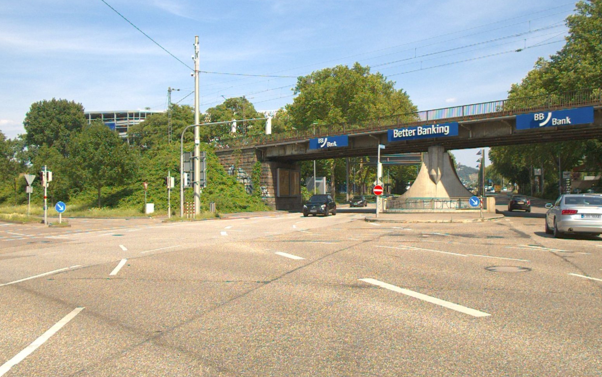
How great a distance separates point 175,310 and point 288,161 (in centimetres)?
6583

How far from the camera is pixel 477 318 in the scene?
680 centimetres

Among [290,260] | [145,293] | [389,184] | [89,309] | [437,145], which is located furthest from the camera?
[437,145]

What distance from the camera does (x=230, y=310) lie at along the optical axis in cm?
728

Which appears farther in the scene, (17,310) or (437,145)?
(437,145)

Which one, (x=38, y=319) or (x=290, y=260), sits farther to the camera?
(x=290, y=260)

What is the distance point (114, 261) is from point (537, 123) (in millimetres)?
33316

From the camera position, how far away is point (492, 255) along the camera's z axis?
1262cm

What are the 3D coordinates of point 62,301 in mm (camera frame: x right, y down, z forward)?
(-3145, 1416, 8226)

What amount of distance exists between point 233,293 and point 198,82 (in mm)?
39958

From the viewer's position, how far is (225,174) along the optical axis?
67.0 meters

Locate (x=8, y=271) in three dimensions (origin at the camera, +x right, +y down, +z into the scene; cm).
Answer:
(-552, 150, 1175)

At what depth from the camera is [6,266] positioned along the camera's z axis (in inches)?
496

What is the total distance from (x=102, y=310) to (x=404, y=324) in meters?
3.61

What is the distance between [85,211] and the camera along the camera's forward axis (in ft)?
193

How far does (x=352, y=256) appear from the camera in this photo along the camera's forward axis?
1252cm

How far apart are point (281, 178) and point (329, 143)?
11.4 meters

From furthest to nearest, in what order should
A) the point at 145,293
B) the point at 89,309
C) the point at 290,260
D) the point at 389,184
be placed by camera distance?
the point at 389,184, the point at 290,260, the point at 145,293, the point at 89,309

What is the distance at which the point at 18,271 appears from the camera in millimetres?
11660

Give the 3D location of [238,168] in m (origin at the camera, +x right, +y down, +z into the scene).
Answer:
(-6.64, -1.99, 65.80)

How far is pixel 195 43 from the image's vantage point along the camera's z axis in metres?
46.6

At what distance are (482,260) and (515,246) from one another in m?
4.29

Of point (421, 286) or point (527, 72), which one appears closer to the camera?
point (421, 286)
